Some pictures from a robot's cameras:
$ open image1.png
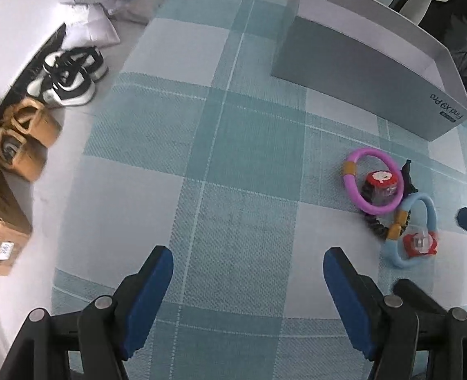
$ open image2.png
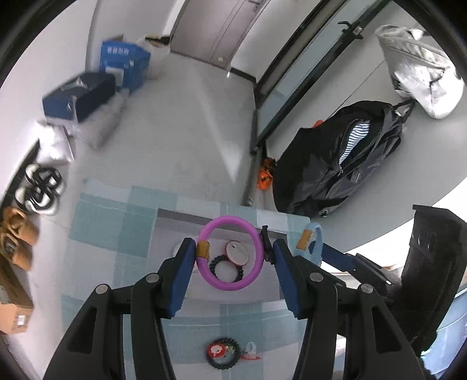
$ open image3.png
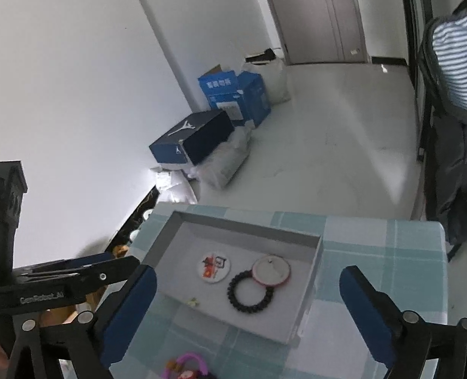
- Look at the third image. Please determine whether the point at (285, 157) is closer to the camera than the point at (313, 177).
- no
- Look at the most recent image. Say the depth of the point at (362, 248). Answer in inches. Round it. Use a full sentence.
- The camera is separated from the point at (362, 248) by 9 inches.
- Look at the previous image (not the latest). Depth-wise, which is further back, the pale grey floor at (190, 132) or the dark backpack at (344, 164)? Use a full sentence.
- Seen from the camera, of the pale grey floor at (190, 132) and the dark backpack at (344, 164) the further one is the pale grey floor.
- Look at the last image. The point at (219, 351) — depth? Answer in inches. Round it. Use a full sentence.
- The point at (219, 351) has a depth from the camera of 8 inches.
